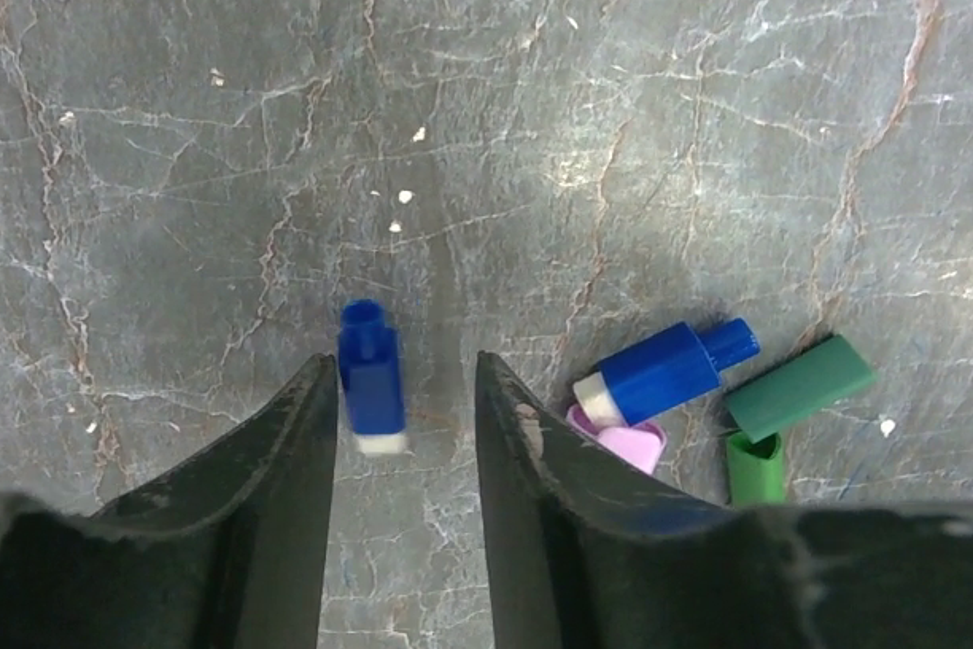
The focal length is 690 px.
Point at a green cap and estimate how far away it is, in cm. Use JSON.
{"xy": [757, 474], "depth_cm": 16.3}
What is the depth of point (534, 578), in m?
0.077
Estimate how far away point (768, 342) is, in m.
0.159
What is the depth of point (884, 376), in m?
0.162
